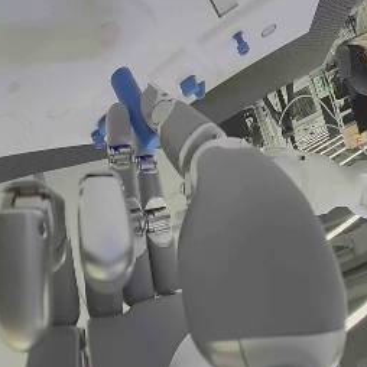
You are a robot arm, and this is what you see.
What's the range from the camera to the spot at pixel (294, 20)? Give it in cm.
approximately 20.6 cm
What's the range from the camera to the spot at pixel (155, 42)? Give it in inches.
approximately 6.4 in
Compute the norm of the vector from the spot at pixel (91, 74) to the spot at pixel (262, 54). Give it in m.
approximately 0.259 m
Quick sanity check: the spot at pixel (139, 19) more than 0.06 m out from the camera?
yes
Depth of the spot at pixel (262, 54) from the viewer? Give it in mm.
approximately 274 mm
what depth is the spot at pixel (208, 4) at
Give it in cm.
approximately 14.3 cm
